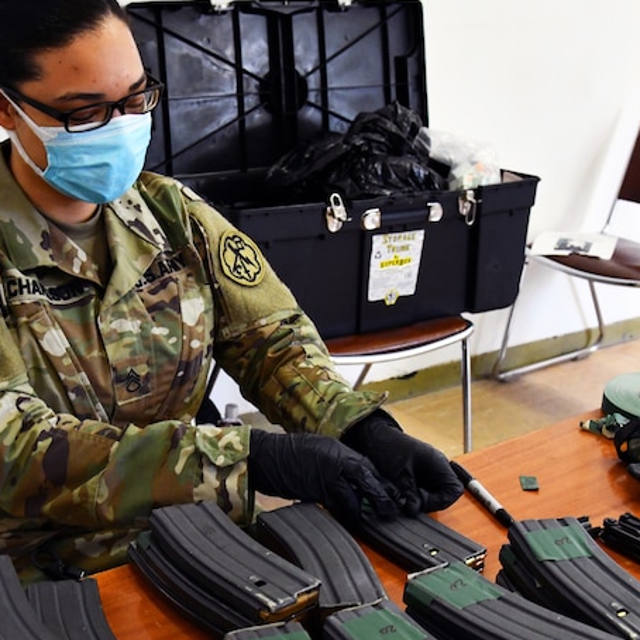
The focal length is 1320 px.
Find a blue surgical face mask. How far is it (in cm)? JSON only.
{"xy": [92, 155], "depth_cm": 123.6}
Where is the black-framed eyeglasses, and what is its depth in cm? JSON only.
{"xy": [100, 109], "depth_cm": 122.1}
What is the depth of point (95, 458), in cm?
117.0
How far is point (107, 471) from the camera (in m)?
1.165
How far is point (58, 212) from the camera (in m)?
1.277
